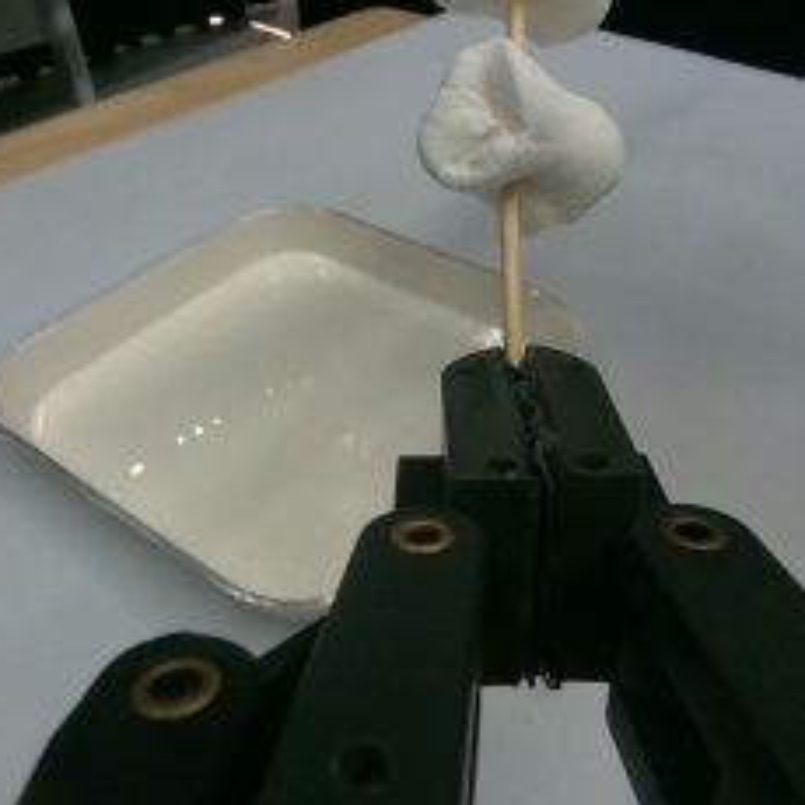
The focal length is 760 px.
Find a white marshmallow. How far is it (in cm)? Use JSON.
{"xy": [509, 131], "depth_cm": 11.3}
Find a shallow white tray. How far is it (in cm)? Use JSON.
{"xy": [225, 397], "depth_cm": 25.4}
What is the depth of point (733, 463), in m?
0.24
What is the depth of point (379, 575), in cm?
6.7
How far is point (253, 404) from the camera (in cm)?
25.1
